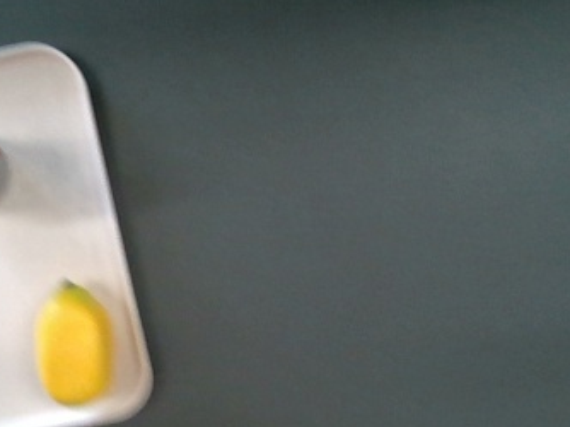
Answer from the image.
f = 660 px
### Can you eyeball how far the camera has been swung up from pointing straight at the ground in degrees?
7 deg

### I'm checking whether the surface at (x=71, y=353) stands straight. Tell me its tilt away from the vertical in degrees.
85 deg

